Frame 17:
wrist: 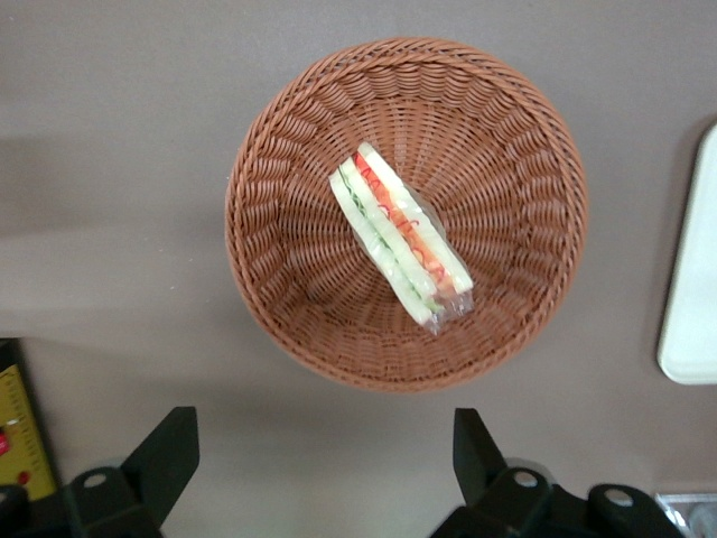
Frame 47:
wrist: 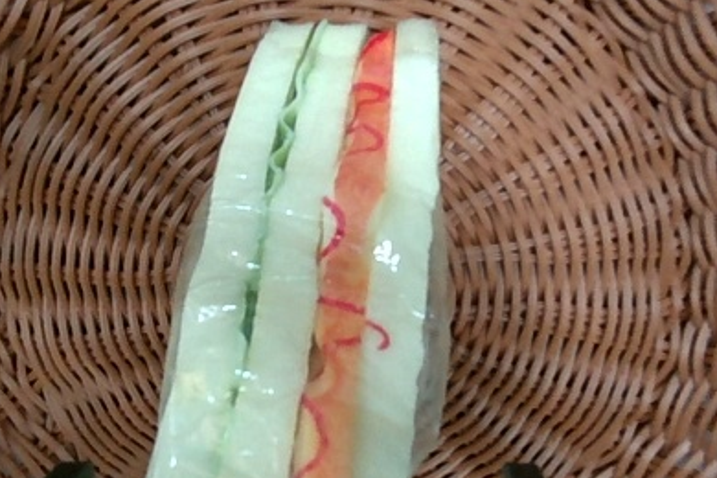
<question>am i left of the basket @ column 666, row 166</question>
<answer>Yep.</answer>
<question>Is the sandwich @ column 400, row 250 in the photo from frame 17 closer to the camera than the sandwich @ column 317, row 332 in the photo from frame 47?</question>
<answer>Nope.</answer>
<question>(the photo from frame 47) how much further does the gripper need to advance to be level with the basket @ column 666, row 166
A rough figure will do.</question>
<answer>Approximately 6 centimeters.</answer>
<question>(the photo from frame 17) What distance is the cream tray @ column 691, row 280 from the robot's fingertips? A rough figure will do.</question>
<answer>Approximately 42 centimeters.</answer>
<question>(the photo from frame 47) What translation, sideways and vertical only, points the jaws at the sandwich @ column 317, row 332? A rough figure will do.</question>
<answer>0 centimeters right, 4 centimeters up.</answer>
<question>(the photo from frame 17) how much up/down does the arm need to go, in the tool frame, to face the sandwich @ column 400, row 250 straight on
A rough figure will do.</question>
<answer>4 centimeters up.</answer>
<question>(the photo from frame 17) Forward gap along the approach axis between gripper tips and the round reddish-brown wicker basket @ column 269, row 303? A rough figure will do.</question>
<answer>Approximately 22 centimeters.</answer>
